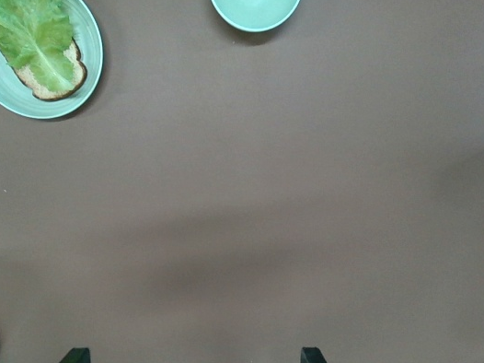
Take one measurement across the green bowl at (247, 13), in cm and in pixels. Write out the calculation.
True size ≈ 10.0 cm
Edges: (220, 13), (291, 13)
Apparent size = 291 - 220 = 71 px
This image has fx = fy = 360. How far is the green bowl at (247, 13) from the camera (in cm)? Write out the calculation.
Distance = focal length × true size / apparent size = 360 × 10.0 / 71 = 50.7 cm
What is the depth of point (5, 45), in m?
0.521
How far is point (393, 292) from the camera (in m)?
0.662
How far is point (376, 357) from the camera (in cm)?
69.6
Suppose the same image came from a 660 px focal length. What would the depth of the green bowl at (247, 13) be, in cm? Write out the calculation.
Distance = focal length × true size / apparent size = 660 × 10.0 / 71 = 93.0 cm
